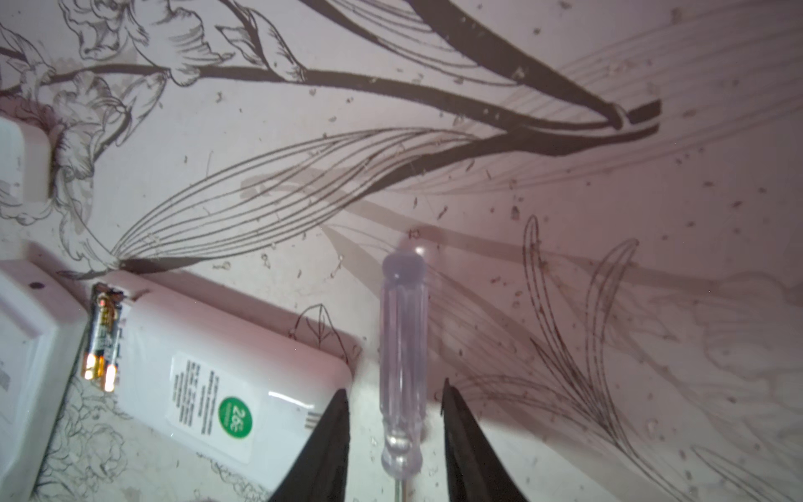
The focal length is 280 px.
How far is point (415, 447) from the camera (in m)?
0.11
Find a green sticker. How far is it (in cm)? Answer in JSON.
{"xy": [232, 412], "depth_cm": 10.9}
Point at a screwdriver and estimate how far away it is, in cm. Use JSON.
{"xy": [405, 298], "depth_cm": 10.3}
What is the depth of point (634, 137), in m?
0.09
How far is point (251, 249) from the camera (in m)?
0.12
